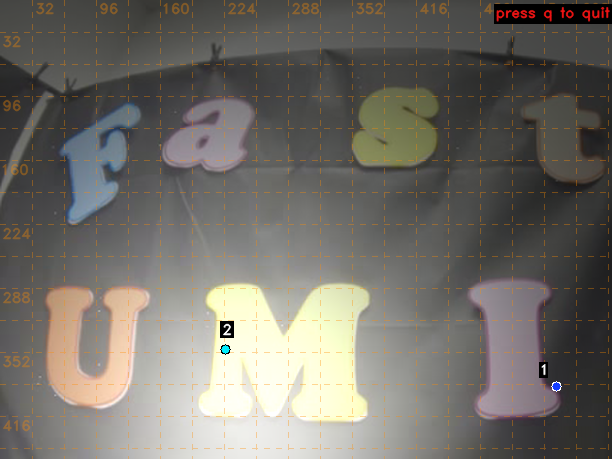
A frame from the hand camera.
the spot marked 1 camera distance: 0.732 m
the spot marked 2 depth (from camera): 0.912 m
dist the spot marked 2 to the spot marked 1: 0.672 m
